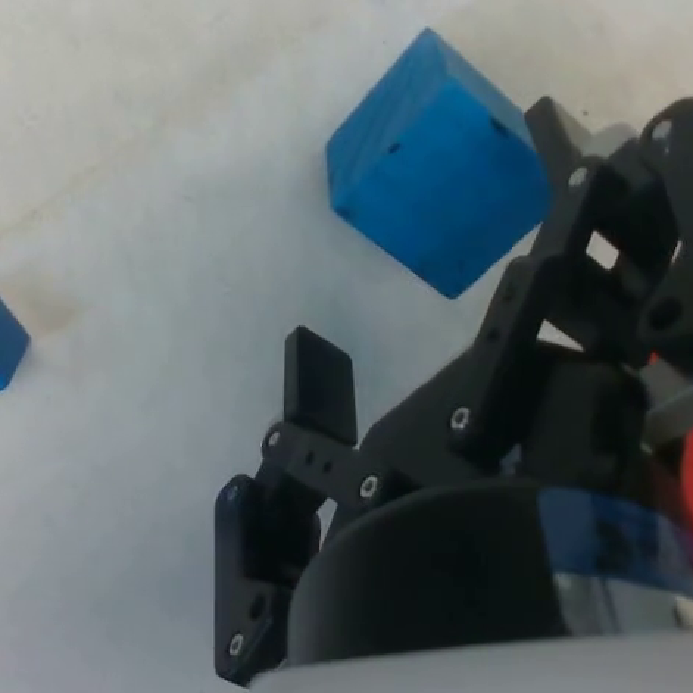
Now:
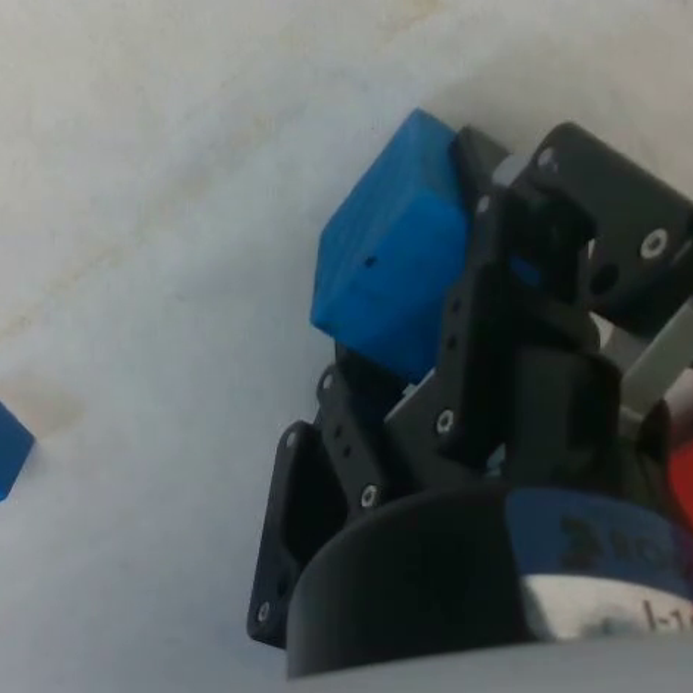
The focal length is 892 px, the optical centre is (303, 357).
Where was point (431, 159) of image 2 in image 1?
[449, 62]
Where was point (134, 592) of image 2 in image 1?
[110, 502]
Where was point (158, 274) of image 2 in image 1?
[170, 174]
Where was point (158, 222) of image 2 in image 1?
[176, 122]
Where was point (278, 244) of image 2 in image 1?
[288, 151]
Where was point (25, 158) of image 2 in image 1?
[55, 48]
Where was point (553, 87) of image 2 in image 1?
[550, 14]
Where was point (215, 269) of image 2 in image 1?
[226, 173]
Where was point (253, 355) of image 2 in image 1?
[253, 261]
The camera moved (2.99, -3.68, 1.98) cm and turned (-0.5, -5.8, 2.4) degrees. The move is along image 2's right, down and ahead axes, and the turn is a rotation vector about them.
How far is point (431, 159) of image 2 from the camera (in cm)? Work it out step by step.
In image 1: (449, 62)
Lens distortion: small
Without the rotation = (449, 62) rotated by (0.5, 5.8, -2.4) degrees = (531, 39)
Shift in y = 39 − 159 = -120 px
Pixels from centre = 39 − 357 = -318 px
Depth = (focal length × move down − pixels from centre × move ahead) ÷ shift = (892 × (-3.68) − (-318) × 1.98) ÷ (-120) = (-3282.56 − (-629.64)) ÷ (-120) = -2652.92 ÷ (-120) = 22.1 cm
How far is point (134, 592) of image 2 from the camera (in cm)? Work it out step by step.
In image 1: (110, 502)
Lens distortion: small
Without the rotation = (110, 502) rotated by (0.5, 5.8, -2.4) degrees = (209, 498)
Shift in y = 498 − 592 = -94 px
Pixels from centre = 498 − 357 = 141 px
Depth = (focal length × move down − pixels from centre × move ahead) ÷ shift = (892 × (-3.68) − 141 × 1.98) ÷ (-94) = (-3282.56 − 279.18) ÷ (-94) = -3561.74 ÷ (-94) = 37.9 cm
